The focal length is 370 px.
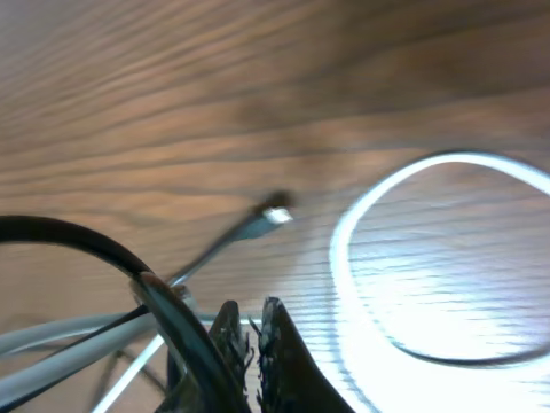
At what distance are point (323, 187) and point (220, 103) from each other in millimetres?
67

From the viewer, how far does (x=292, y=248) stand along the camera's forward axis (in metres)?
0.186

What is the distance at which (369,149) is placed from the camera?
6.46 inches

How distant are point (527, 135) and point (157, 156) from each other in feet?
0.565

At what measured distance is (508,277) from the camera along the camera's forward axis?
15.3 centimetres

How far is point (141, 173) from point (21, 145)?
115 mm

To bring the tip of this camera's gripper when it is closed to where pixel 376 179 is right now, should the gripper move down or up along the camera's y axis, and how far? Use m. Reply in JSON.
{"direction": "up", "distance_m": 0.046}

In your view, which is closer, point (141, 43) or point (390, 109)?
point (390, 109)

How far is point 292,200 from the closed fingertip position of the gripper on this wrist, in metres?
0.096

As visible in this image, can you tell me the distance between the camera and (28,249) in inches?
10.68

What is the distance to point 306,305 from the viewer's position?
0.619 feet

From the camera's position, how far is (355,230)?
0.172 meters

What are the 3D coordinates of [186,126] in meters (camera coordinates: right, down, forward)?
(-0.048, -0.043, 0.198)

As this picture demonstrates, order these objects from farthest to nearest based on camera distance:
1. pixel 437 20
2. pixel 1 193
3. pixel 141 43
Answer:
1. pixel 1 193
2. pixel 141 43
3. pixel 437 20

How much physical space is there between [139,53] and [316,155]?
0.383ft

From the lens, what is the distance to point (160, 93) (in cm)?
20.0

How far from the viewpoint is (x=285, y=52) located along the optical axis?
0.170 meters

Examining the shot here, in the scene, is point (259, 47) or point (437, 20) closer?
point (437, 20)

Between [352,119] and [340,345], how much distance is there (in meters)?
0.108

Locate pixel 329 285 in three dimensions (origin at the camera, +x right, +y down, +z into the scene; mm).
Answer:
(26, 38, 182)

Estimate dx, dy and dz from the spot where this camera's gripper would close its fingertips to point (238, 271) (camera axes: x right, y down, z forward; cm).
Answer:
(-1.2, 0.0, 10.6)

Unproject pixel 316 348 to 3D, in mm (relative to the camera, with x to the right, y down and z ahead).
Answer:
(21, 72, 190)

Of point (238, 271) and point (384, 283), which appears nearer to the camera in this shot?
point (384, 283)

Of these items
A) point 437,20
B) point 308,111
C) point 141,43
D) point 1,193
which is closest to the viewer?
point 437,20

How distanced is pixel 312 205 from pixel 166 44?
0.379 feet

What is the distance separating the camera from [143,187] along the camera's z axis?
21.6 centimetres

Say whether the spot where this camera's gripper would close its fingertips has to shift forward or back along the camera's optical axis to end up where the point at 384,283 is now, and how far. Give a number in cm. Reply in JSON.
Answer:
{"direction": "forward", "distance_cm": 7.7}
